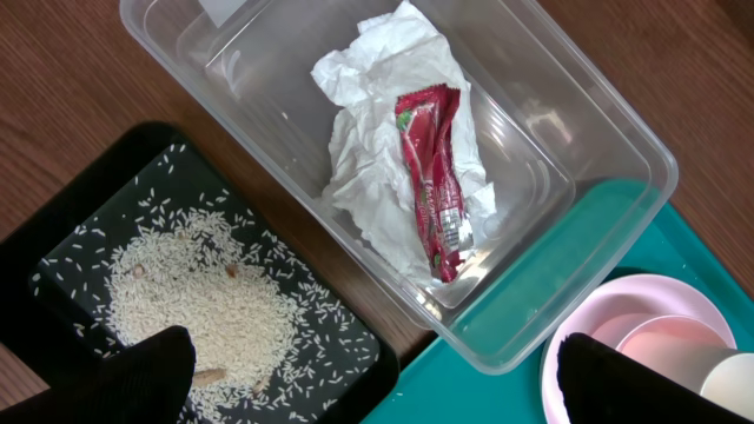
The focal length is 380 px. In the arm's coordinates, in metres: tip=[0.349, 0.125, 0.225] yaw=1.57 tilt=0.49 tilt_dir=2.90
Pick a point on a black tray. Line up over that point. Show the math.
Black tray: pixel (96, 204)
Going straight down, the gripper lands at: (342, 257)
Gap right in the picture: about -0.194 m
Gap up in the picture: about 0.041 m
Picture right, in the arm's axes = (cos(yaw), sin(yaw)) = (cos(1.57), sin(1.57)) = (0.001, 1.000)
Picture up, in the arm's axes = (-sin(yaw), cos(yaw)) = (-1.000, 0.001)
Move = gap right * picture right + gap up * picture up = -0.194 * (0.001, 1.000) + 0.041 * (-1.000, 0.001) = (-0.041, -0.194) m
Goal = tip + move = (0.349, 0.125) + (-0.041, -0.194) = (0.308, -0.069) m
Distance to move = sqrt((-0.041)^2 + (-0.194)^2) = 0.198 m
Lined up before moving (within 0.02 m)? 0.198 >= 0.02, so no
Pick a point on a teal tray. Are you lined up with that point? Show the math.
Teal tray: pixel (443, 393)
Going straight down, the gripper lands at: (342, 257)
Gap right in the picture: about 0.089 m
Gap up in the picture: about -0.119 m
Picture right, in the arm's axes = (cos(yaw), sin(yaw)) = (cos(1.57), sin(1.57)) = (0.001, 1.000)
Picture up, in the arm's axes = (-sin(yaw), cos(yaw)) = (-1.000, 0.001)
Move = gap right * picture right + gap up * picture up = 0.089 * (0.001, 1.000) + (-0.119) * (-1.000, 0.001) = (0.119, 0.089) m
Goal = tip + move = (0.349, 0.125) + (0.119, 0.089) = (0.468, 0.214) m
Distance to move = sqrt(0.119^2 + 0.089^2) = 0.149 m
Lined up (within 0.02 m)? 0.149 >= 0.02, so no
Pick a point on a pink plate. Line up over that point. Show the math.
Pink plate: pixel (645, 293)
Going straight down, the gripper lands at: (342, 257)
Gap right in the picture: about 0.273 m
Gap up in the picture: about -0.033 m
Picture right, in the arm's axes = (cos(yaw), sin(yaw)) = (cos(1.57), sin(1.57)) = (0.001, 1.000)
Picture up, in the arm's axes = (-sin(yaw), cos(yaw)) = (-1.000, 0.001)
Move = gap right * picture right + gap up * picture up = 0.273 * (0.001, 1.000) + (-0.033) * (-1.000, 0.001) = (0.033, 0.273) m
Goal = tip + move = (0.349, 0.125) + (0.033, 0.273) = (0.382, 0.398) m
Distance to move = sqrt(0.033^2 + 0.273^2) = 0.275 m
Lined up before moving (within 0.02 m)? 0.275 >= 0.02, so no
